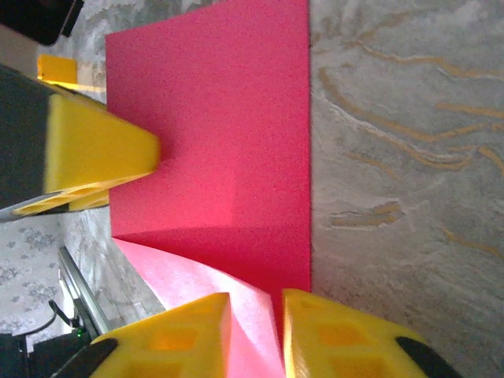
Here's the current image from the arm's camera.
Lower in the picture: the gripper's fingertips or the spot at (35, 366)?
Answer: the spot at (35, 366)
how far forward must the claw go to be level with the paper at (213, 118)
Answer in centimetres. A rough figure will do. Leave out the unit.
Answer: 5
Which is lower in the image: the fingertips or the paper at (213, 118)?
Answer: the fingertips
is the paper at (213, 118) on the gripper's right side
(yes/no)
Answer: no
